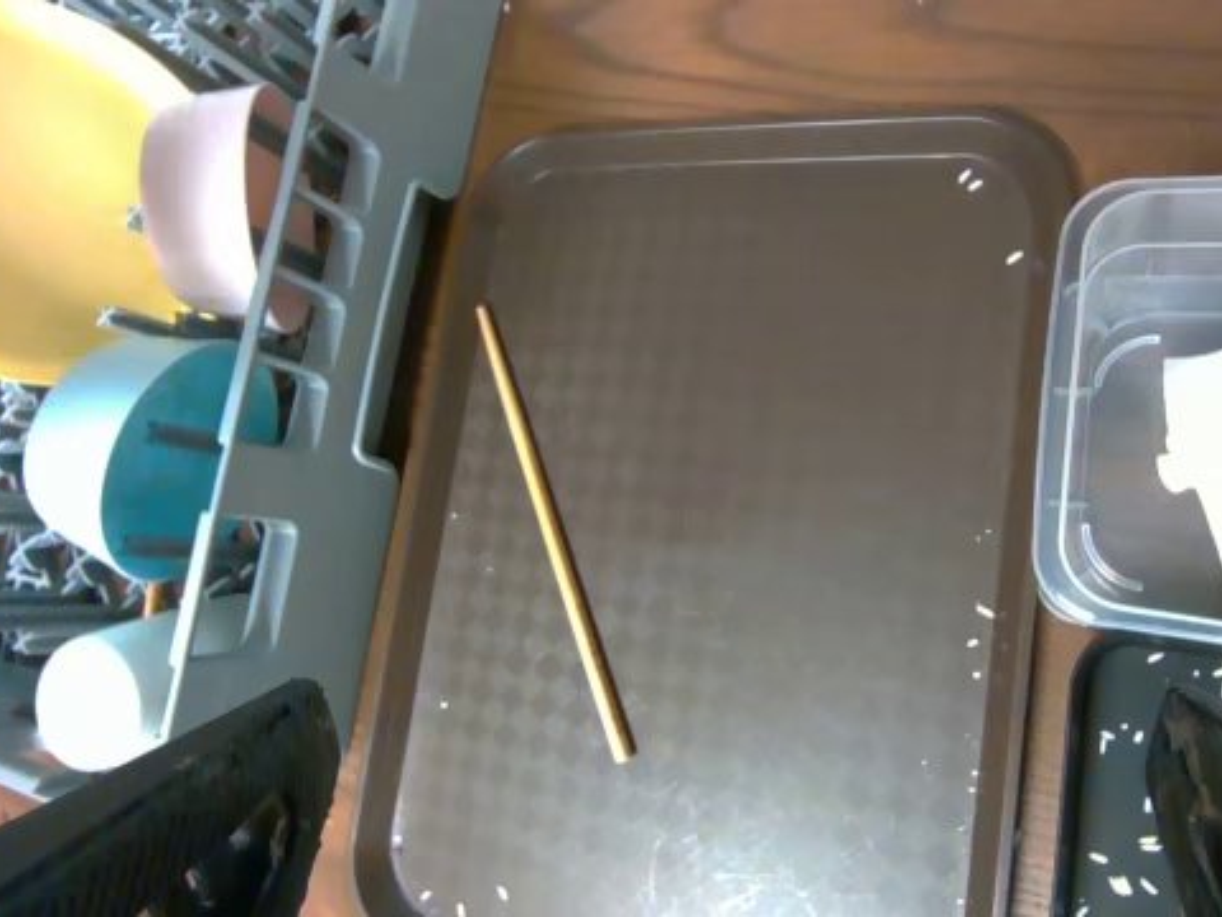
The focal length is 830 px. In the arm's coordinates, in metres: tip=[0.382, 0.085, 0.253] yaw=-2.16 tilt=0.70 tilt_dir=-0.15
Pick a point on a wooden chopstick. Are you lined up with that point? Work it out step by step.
Wooden chopstick: pixel (599, 678)
Going straight down, the gripper lands at: (943, 660)
Error right in the picture ≈ -0.153 m
Error up in the picture ≈ -0.012 m
Picture right, in the arm's axes = (cos(yaw), sin(yaw)) = (cos(-2.16), sin(-2.16)) = (-0.556, -0.831)
Picture up, in the arm's axes = (-sin(yaw), cos(yaw)) = (0.831, -0.556)
Move = error right × picture right + error up × picture up = -0.153 × (-0.556, -0.831) + (-0.012) × (0.831, -0.556) = (0.075, 0.134) m
Goal = tip + move = (0.382, 0.085) + (0.075, 0.134) = (0.457, 0.219) m
Distance to move = √(0.075² + 0.134²) = 0.154 m
Lined up (within 0.02 m)? 0.154 ≥ 0.02, so no
